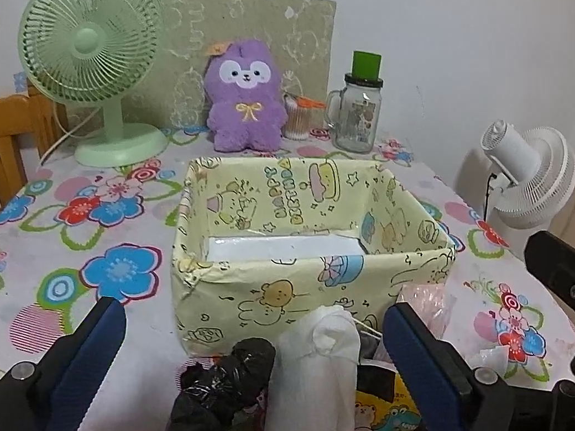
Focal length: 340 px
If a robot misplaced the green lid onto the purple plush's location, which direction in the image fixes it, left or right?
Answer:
right
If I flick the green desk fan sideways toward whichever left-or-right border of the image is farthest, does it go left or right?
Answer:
right
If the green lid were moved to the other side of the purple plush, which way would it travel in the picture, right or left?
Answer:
left
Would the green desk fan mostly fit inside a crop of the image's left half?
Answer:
yes
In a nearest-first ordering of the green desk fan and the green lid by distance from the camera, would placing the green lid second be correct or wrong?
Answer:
correct
